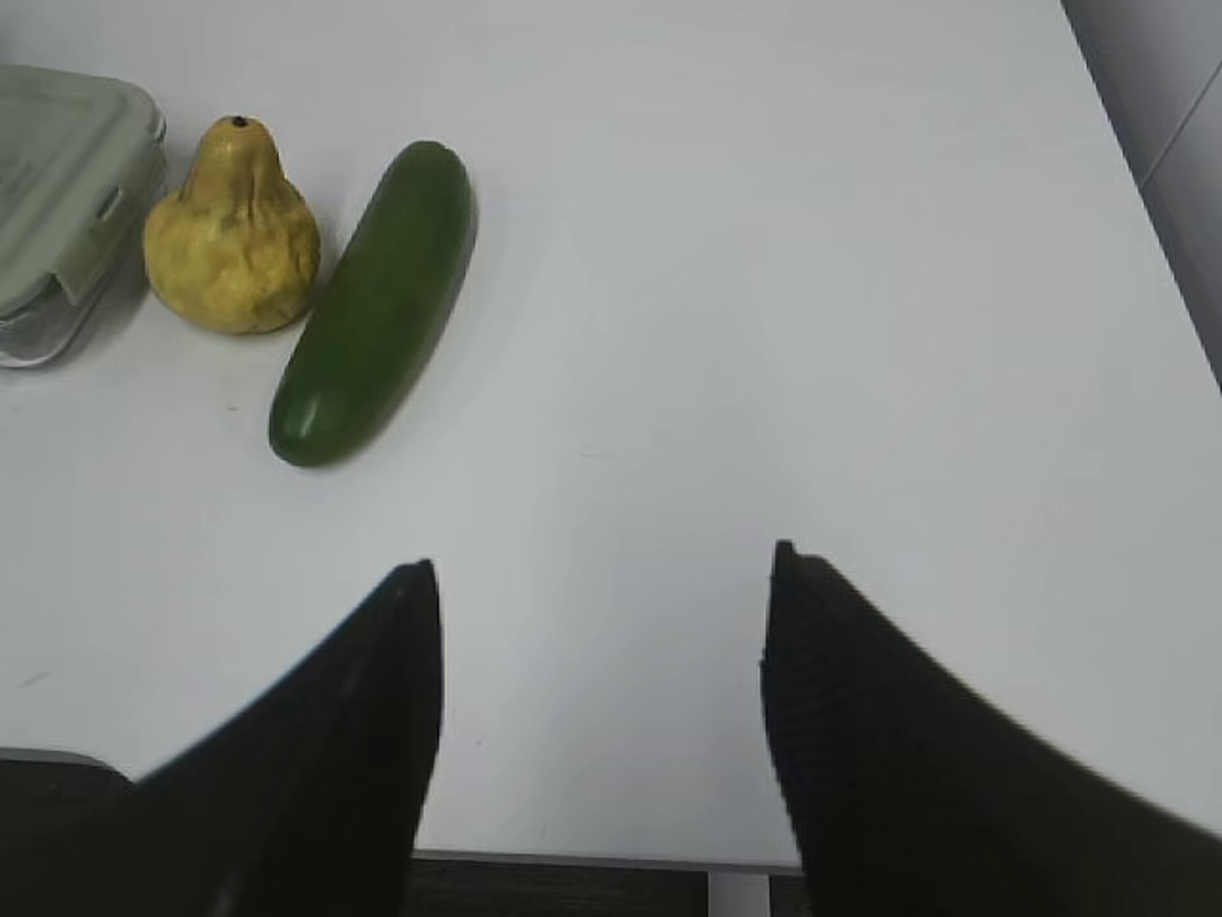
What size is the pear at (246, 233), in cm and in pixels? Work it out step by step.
Actual size ≈ 7.1 cm
Edge pixels: (187, 319), (285, 178)
Size in pixels = √((285 - 187)² + (319 - 178)²) = 172 px
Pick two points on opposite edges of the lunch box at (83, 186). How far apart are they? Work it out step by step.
Actual size ≈ 11.1 cm
Edge pixels: (83, 75), (83, 323)
Size in pixels = 323 - 75 = 248 px
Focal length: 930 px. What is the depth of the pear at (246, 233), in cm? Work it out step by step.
Depth = focal length · actual size / size in pixels = 930 · 7.1 / 172 = 38.4 cm
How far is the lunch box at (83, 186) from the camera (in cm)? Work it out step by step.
Depth = focal length · actual size / size in pixels = 930 · 11.1 / 248 = 41.6 cm
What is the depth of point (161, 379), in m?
0.41
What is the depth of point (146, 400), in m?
0.40
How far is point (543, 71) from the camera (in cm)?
53.3
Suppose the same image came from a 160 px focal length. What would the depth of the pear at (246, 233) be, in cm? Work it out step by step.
Depth = focal length · actual size / size in pixels = 160 · 7.1 / 172 = 6.6 cm
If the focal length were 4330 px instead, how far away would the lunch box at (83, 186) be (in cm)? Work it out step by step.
Depth = focal length · actual size / size in pixels = 4330 · 11.1 / 248 = 193.8 cm
